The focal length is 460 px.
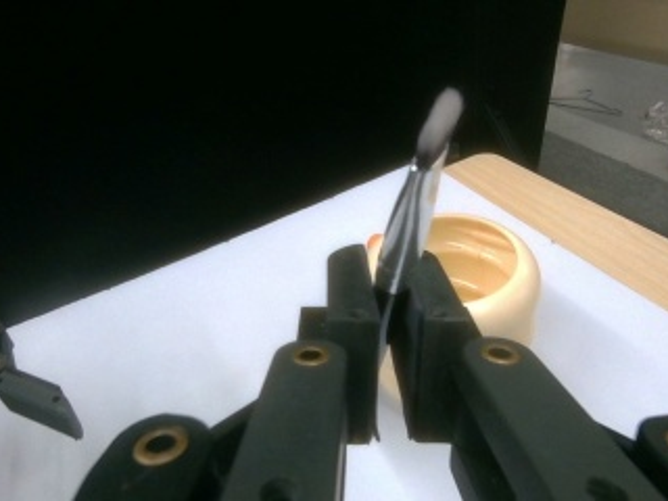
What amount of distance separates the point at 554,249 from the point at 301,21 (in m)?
0.70

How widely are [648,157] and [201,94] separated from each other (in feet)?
5.27

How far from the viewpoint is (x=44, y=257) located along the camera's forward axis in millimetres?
862

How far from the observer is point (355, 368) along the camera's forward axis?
0.08 m

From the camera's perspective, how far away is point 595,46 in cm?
162.9

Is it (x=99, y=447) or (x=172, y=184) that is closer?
(x=99, y=447)

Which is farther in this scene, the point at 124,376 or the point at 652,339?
the point at 124,376

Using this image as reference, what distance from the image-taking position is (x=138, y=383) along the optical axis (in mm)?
350

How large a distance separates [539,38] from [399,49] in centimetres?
39.9

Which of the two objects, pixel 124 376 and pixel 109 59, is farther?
pixel 109 59

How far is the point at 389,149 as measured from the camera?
1.19m

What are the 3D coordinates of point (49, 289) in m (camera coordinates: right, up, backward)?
(-0.564, -0.077, -0.896)

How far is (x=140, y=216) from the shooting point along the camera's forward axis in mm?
924

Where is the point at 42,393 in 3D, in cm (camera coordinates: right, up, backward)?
(-12.6, -6.2, -19.6)

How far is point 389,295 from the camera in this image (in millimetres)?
88

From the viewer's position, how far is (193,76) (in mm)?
835

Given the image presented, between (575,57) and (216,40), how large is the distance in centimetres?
232.8
